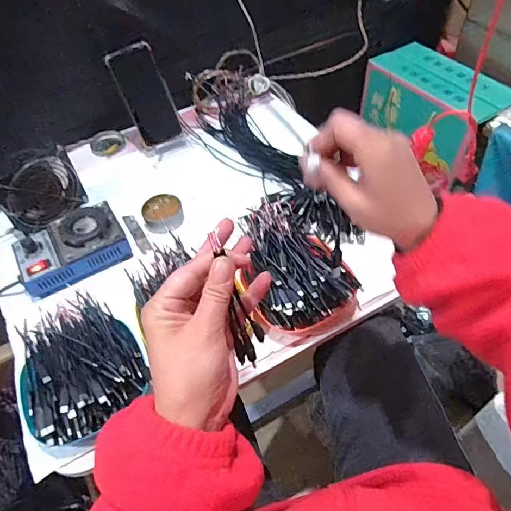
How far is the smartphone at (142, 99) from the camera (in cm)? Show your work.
Edges: (123, 47), (168, 141)
Real size across the view ≈ 18.9 cm
Size in the image = √((168 - 123)² + (141 - 47)²) = 104 px
Focal length ≈ 420 px
Distance from the camera = focal length · real size / size in the image = 420 · 18.9 / 104 = 76.3 cm
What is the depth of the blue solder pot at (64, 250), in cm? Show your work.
Edges: (19, 278), (123, 229)
Real size across the view ≈ 16.7 cm
Size in the image = √((123 - 19)² + (278 - 229)²) = 115 px
Distance from the camera = focal length · real size / size in the image = 420 · 16.7 / 115 = 61.0 cm
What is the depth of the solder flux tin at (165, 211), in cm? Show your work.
Edges: (141, 213), (183, 213)
Real size across the view ≈ 6.8 cm
Size in the image = 183 - 141 = 42 px
Distance from the camera = focal length · real size / size in the image = 420 · 6.8 / 42 = 68.0 cm
